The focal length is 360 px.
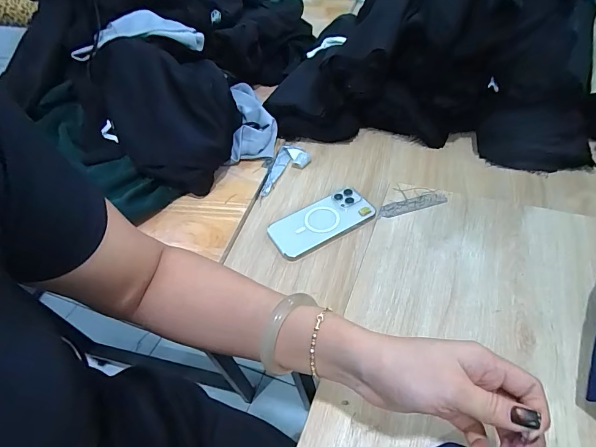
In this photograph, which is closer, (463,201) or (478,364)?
(478,364)

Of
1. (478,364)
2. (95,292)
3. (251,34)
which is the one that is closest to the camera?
(478,364)

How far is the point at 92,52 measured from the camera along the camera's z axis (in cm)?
67.5

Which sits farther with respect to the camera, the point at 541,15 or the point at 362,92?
the point at 362,92

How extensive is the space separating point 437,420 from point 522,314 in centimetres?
15.4

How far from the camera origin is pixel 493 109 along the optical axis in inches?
22.89

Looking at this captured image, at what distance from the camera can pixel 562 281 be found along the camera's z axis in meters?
0.39

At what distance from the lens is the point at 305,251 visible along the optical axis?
1.692ft

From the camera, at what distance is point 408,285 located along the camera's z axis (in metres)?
0.42

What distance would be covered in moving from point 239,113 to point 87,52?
0.29 m

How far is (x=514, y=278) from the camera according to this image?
15.97 inches

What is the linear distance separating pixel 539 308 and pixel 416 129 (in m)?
0.40

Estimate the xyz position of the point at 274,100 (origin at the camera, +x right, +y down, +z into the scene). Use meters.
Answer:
(-0.045, -0.249, 0.726)

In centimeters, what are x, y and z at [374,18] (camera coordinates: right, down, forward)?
(15.7, -41.6, 71.1)

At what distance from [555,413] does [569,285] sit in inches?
6.01

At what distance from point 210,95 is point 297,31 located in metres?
0.41

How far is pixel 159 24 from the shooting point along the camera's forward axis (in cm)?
74.3

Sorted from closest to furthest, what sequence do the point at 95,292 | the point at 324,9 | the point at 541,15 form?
the point at 95,292
the point at 541,15
the point at 324,9

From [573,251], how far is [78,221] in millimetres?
520

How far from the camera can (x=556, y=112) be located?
54.3 centimetres

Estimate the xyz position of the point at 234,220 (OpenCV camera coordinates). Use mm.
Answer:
(-100, -5, 577)

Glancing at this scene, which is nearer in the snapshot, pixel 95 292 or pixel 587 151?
pixel 95 292

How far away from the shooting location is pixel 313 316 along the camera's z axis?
11.10 inches
